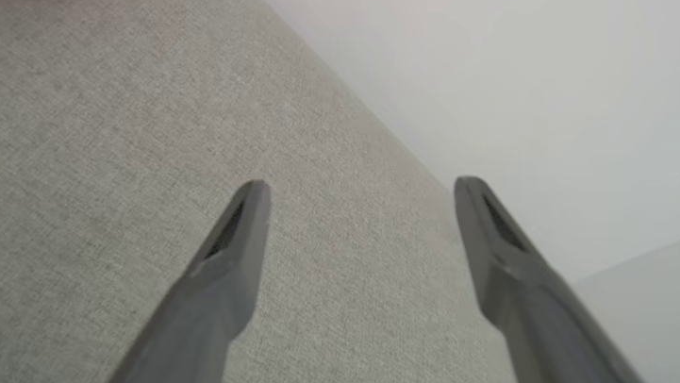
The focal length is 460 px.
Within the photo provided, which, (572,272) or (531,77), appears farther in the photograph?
(572,272)

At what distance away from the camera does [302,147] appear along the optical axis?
1.054 feet

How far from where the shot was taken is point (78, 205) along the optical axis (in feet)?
0.64

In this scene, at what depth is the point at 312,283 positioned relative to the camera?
267 mm

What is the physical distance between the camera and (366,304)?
29.2 centimetres

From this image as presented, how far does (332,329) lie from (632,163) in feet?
2.03

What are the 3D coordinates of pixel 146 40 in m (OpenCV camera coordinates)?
(-0.111, -0.087, 0.264)

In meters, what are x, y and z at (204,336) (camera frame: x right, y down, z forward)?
(-0.021, 0.022, 0.075)

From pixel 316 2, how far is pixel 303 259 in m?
0.40

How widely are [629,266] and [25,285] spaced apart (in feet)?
3.30

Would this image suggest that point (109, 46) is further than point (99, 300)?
Yes

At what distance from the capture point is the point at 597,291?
0.94 meters

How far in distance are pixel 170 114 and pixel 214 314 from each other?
196 mm

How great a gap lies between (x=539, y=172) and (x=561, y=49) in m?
0.20

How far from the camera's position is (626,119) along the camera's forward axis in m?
0.62

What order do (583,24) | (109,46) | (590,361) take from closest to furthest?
(590,361), (109,46), (583,24)

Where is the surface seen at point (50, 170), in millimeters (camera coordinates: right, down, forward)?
(-118, -9, 193)

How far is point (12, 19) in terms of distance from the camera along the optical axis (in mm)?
210

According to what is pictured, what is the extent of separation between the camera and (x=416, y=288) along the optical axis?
340mm

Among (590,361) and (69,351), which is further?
(69,351)

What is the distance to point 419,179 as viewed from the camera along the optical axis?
456 millimetres

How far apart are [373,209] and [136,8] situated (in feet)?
0.68

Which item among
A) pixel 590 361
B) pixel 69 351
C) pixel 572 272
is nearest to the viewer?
pixel 590 361
